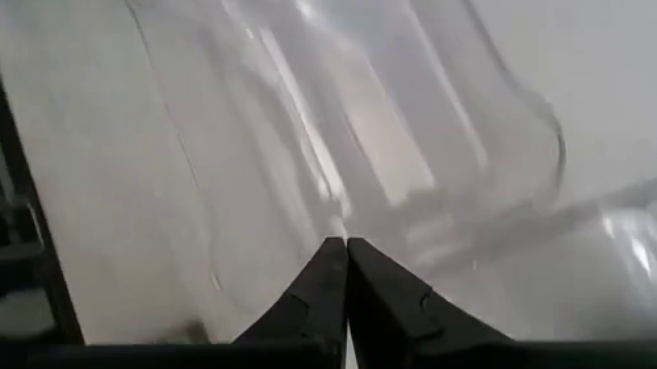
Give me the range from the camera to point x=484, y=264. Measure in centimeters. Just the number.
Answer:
28.4
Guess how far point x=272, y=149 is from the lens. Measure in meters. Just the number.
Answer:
0.318
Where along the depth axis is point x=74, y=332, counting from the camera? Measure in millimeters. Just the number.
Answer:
348
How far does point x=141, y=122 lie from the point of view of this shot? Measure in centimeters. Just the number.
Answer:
34.4
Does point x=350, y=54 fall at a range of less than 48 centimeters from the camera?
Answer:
Yes
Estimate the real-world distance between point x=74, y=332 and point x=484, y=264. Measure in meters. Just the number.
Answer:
0.332
